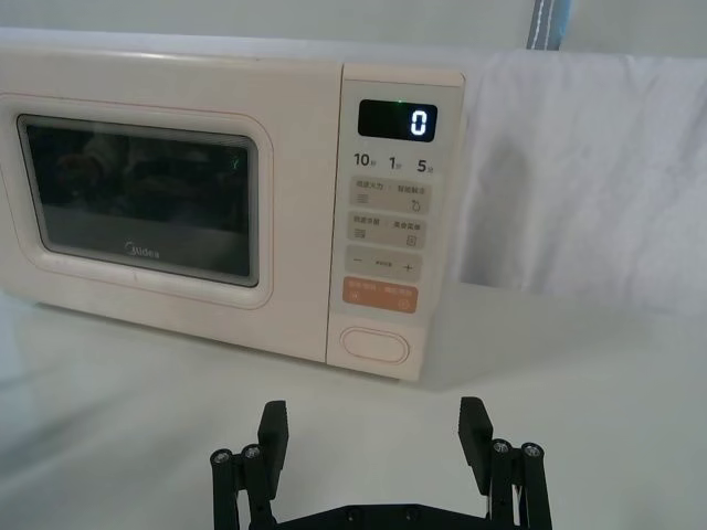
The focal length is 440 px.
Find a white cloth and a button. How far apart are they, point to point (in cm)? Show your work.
White cloth: at (586, 166), depth ≈ 59.3 cm
Button: at (376, 346), depth ≈ 35.8 cm
Offset across the image ≈ 36.4 cm
Depth offset = 59.3 - 35.8 = 23.5 cm
Straight-line distance = √(offset across the image² + depth offset²) = √(36.4² + 23.5²) = 43.3 cm
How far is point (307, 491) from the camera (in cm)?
27.5
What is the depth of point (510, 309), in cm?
53.2
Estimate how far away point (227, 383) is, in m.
0.363
